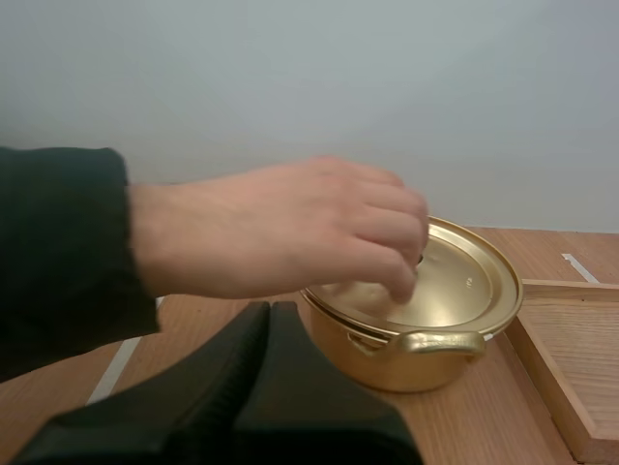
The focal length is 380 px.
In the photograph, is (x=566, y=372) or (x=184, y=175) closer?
(x=566, y=372)

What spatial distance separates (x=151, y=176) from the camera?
1.579ft

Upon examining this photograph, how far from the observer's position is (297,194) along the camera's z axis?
0.179 meters

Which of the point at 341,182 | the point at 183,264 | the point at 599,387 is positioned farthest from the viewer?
the point at 599,387

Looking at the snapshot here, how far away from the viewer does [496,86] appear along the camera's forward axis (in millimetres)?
414

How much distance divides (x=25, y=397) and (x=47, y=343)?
0.509 feet

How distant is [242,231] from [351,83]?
312 mm

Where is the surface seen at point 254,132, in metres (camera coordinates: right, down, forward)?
(-0.073, -0.118, 0.448)

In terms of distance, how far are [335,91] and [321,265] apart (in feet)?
1.019

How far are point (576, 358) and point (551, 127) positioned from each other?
270 millimetres

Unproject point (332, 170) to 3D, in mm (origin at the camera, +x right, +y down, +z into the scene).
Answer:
(8, -31, 192)

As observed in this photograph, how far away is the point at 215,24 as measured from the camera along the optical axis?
39.2cm

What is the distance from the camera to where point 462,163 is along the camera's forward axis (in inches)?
18.10

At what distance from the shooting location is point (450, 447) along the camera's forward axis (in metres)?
0.239

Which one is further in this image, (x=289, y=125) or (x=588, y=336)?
(x=289, y=125)

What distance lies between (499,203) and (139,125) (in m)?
0.460

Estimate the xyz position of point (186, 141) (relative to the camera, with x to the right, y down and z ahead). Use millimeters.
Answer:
(-159, -109, 457)

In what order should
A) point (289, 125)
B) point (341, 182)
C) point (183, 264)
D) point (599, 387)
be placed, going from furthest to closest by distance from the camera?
point (289, 125)
point (599, 387)
point (341, 182)
point (183, 264)

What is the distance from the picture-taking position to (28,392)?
254mm

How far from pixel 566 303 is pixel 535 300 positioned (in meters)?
0.030

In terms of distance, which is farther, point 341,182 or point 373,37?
point 373,37

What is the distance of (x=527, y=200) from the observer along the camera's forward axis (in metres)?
0.482

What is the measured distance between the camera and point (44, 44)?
40.6 cm
